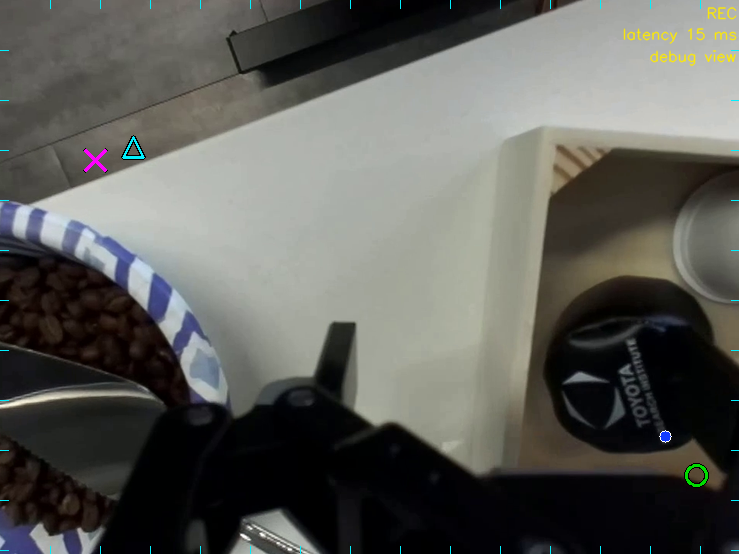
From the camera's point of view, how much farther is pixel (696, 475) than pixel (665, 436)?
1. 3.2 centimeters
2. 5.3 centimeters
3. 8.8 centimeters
2. 5.3 centimeters
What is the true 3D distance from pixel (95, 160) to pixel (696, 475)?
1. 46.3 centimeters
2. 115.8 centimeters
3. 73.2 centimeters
2. 115.8 centimeters
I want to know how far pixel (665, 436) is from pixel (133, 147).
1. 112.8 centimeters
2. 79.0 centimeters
1. 112.8 centimeters
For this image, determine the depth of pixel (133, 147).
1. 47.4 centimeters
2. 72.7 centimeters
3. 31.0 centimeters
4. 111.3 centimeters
4. 111.3 centimeters
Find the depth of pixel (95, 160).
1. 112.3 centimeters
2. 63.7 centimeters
1. 112.3 centimeters
